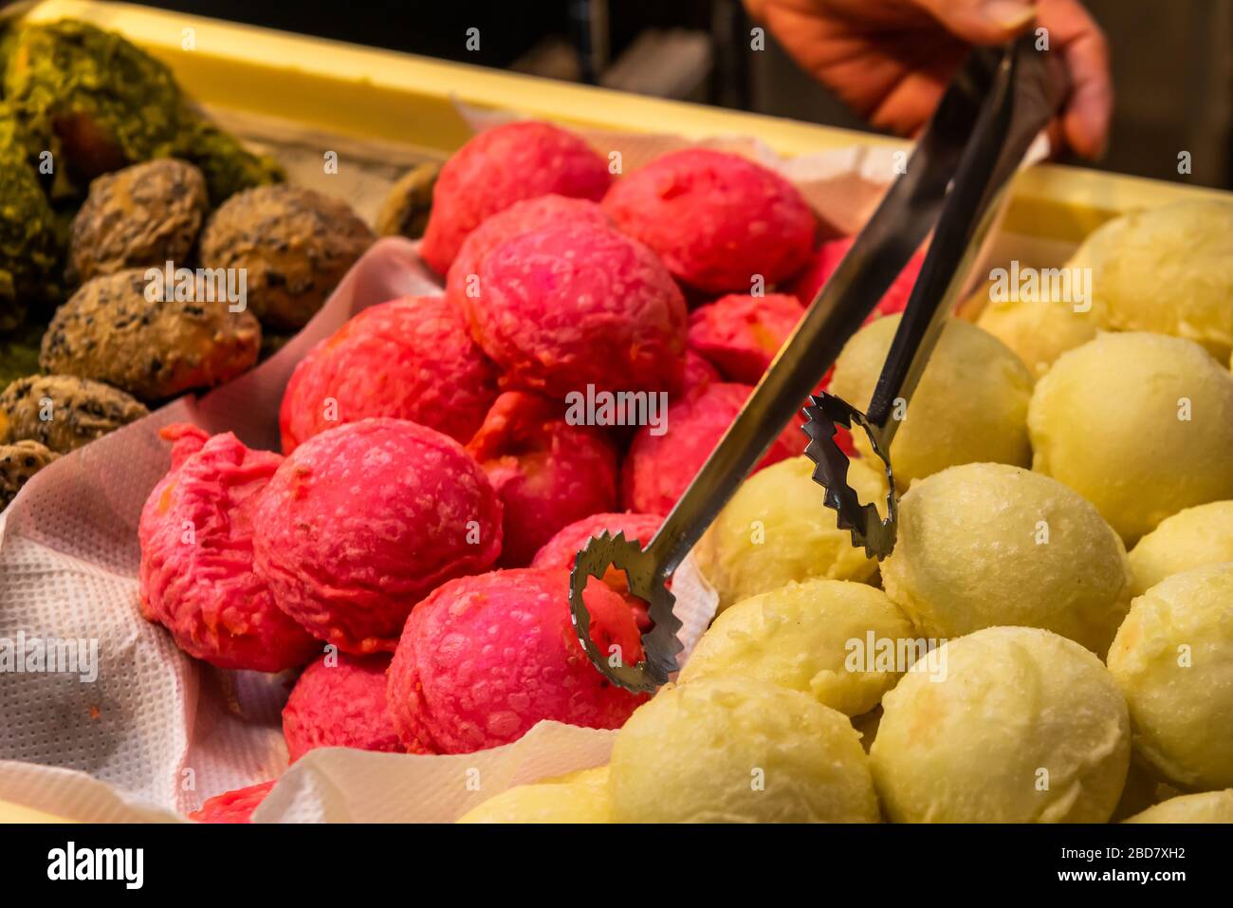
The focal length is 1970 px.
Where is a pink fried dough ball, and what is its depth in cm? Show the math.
Position in the image: (506, 662)
Endpoints: (390, 685), (636, 636)
Size in pixels = √((636 − 390)² + (685 − 636)²) = 251 px
True size ≈ 6.4 cm
Depth = focal length × true size ÷ size in pixels = 1970 × 6.4 ÷ 251 = 50.2 cm
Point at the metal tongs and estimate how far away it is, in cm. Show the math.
Position in the image: (837, 315)
Endpoints: (609, 675), (1048, 63)
Size in pixels = √((1048 − 609)² + (675 − 63)²) = 753 px
True size ≈ 21.5 cm
Depth = focal length × true size ÷ size in pixels = 1970 × 21.5 ÷ 753 = 56.2 cm
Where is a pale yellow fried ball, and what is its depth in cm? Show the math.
Position in the image: (740, 759)
Endpoints: (612, 754), (868, 767)
Size in pixels = √((868 − 612)² + (767 − 754)²) = 256 px
True size ≈ 5.7 cm
Depth = focal length × true size ÷ size in pixels = 1970 × 5.7 ÷ 256 = 43.9 cm
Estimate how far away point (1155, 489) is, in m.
0.521
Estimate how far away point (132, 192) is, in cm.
65.1
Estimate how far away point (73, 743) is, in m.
0.529
